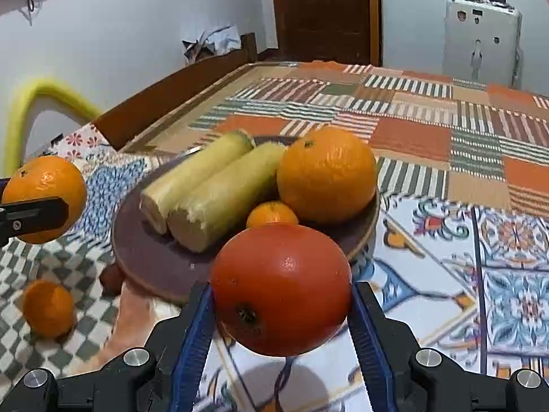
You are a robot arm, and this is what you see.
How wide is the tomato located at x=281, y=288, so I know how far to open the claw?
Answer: My estimate is 2in.
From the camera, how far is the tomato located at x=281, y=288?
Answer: Depth: 4in.
